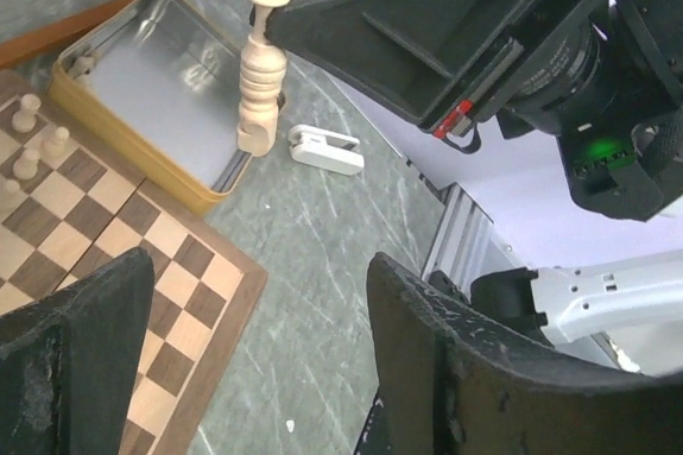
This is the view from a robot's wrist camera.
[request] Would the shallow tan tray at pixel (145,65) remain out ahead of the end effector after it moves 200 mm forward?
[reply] yes
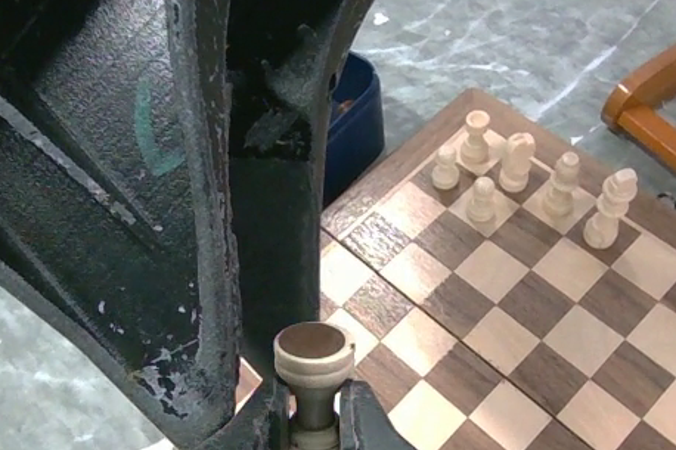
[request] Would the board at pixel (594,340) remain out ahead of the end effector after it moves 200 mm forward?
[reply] no
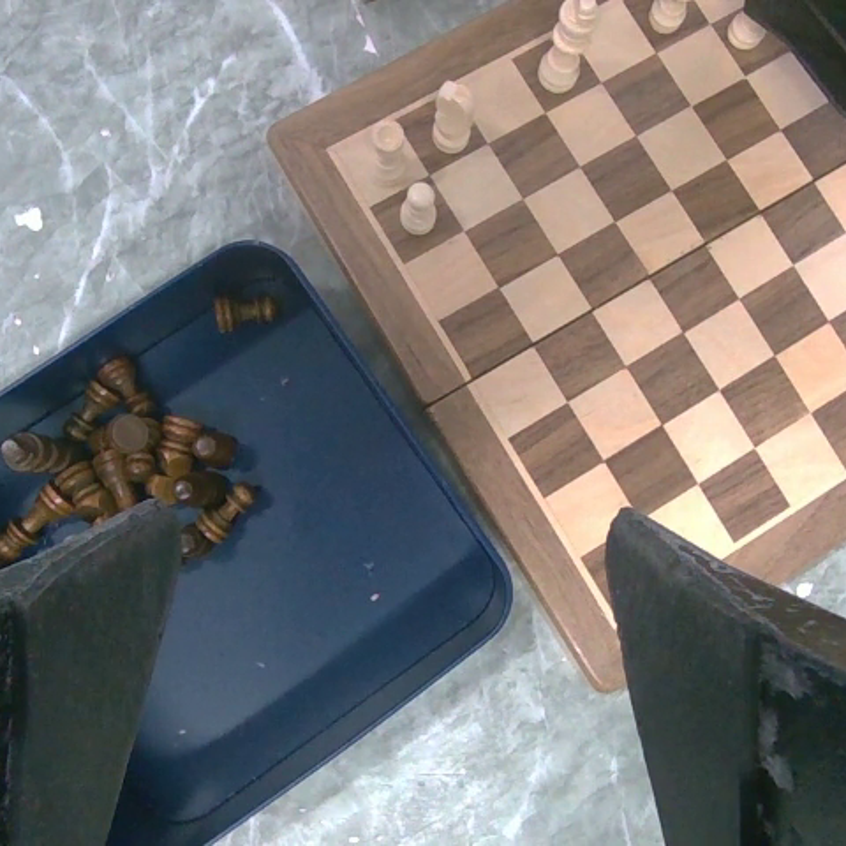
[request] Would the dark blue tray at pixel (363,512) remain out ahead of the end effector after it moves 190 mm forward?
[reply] no
